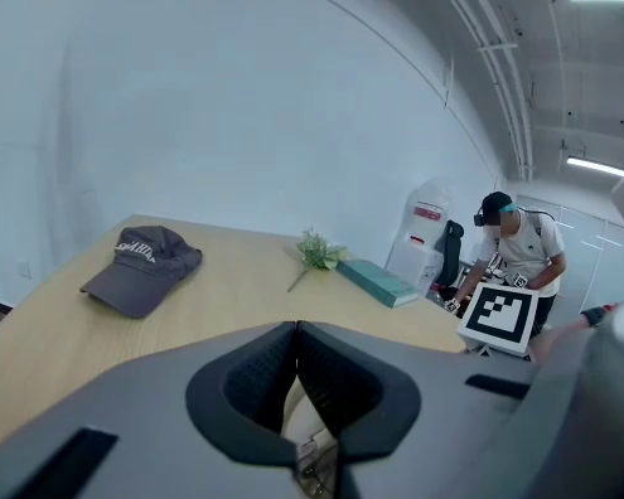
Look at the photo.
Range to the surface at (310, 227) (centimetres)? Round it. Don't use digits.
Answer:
one hundred thirteen centimetres
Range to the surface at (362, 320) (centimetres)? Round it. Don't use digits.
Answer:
forty-four centimetres
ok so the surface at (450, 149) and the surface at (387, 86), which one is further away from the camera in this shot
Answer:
the surface at (450, 149)
